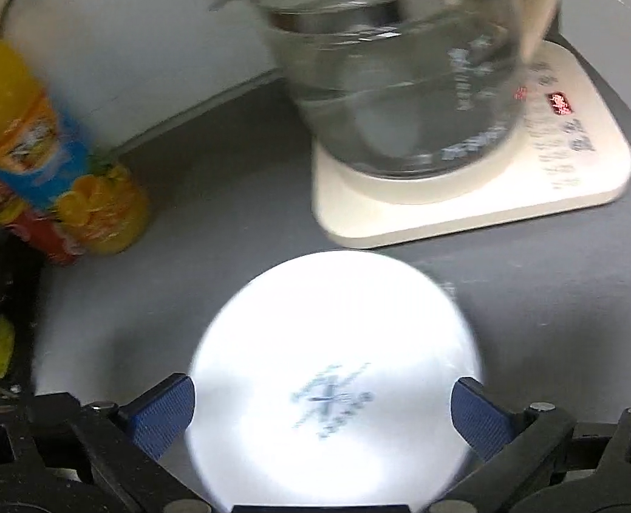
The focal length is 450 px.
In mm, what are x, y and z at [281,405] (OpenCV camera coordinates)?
(-21, 89, 262)

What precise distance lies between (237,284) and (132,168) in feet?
0.594

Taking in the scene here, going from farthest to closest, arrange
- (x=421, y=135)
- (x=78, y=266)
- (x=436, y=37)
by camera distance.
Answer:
(x=78, y=266) > (x=421, y=135) > (x=436, y=37)

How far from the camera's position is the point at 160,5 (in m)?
0.307

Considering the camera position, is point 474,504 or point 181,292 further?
point 181,292

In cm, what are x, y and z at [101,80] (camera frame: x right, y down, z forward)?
(-18.8, -15.6, 34.7)

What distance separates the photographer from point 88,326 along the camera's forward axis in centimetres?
36.9

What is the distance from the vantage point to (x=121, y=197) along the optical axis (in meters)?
0.369

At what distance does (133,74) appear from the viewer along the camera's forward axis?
1.151 ft

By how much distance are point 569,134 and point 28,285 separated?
1.693 ft

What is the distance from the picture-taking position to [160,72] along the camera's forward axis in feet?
1.167

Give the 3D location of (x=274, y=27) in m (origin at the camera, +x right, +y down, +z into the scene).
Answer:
(-0.020, -0.114, 0.205)

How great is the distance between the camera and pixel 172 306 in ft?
1.119

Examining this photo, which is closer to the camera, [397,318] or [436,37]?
[436,37]

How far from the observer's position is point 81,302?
1.269 feet

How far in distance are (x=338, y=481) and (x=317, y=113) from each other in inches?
8.18

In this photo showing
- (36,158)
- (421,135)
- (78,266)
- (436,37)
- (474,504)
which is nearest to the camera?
(474,504)

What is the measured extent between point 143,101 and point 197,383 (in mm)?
260

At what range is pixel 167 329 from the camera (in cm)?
33.1

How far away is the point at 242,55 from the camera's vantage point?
0.359m

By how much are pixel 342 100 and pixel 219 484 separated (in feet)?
0.714

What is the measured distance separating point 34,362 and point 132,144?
0.771 ft

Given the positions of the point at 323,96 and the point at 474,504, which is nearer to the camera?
the point at 474,504
